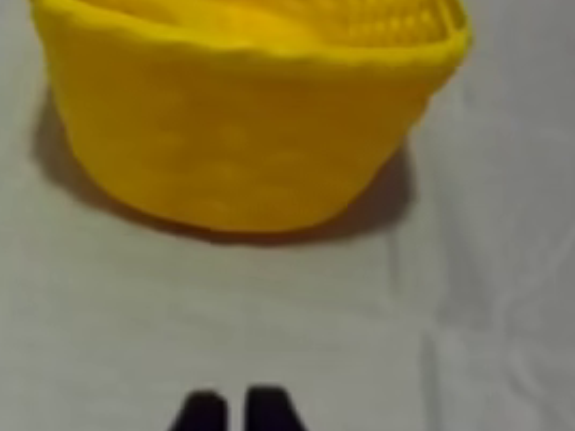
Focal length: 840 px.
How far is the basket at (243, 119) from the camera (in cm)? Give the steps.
Actual size ≈ 16.3 cm
Edges: (43, 48), (466, 48)
Size in the image = 466 - 43 = 423 px
Depth = focal length * actual size / size in the image = 840 * 16.3 / 423 = 32.4 cm
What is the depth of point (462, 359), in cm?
34.8
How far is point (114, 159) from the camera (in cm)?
33.8
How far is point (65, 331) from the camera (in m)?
0.316
